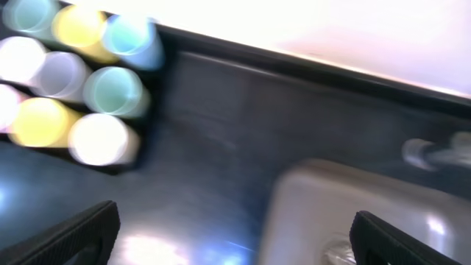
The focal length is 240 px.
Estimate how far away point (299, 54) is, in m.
0.40
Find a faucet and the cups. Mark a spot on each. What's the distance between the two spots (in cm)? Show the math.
Faucet: pixel (434, 155), depth ~ 36.1 cm
Cups: pixel (70, 82), depth ~ 37.7 cm
Offset across the image ~ 57.3 cm
Depth offset = 37.7 - 36.1 = 1.6 cm
Straight-line distance = sqrt(offset across the image**2 + depth offset**2) = sqrt(57.3**2 + 1.6**2) = 57.3 cm
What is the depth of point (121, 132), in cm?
34.7
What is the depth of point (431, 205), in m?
0.40
